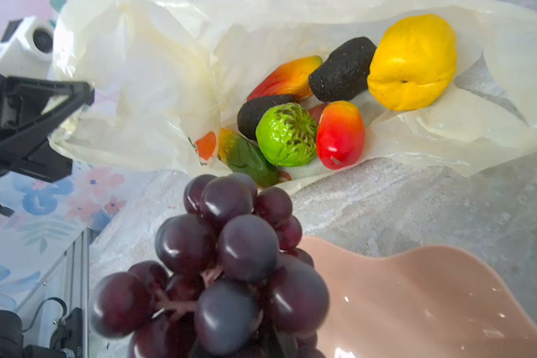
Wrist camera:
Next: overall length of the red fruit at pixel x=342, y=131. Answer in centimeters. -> 6.5 centimeters
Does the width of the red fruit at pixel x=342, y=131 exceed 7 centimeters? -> No
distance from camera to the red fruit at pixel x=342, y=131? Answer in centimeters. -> 27.5 centimeters
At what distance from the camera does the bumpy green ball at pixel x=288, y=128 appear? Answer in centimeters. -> 30.2 centimeters
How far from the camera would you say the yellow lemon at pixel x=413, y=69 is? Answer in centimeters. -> 25.1 centimeters
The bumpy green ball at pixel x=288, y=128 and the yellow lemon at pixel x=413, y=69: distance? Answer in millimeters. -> 120 millimeters
